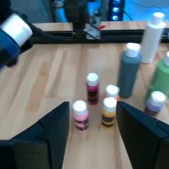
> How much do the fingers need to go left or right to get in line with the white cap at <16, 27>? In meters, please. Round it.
left by 0.07 meters
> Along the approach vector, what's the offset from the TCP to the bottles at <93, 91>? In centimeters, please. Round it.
26 centimeters
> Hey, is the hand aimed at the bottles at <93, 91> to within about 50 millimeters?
no
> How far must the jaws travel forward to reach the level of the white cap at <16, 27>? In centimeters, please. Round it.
6 centimeters
